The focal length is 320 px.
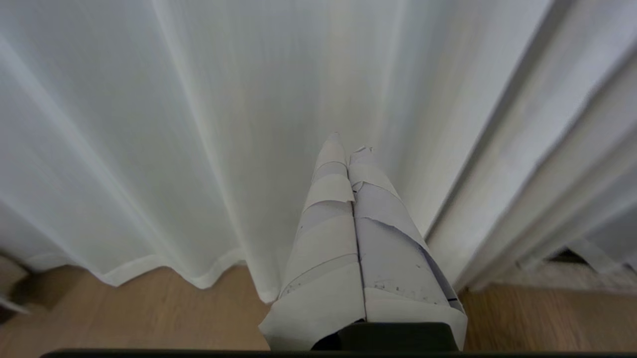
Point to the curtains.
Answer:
[224,124]

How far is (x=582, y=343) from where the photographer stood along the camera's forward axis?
0.809 metres
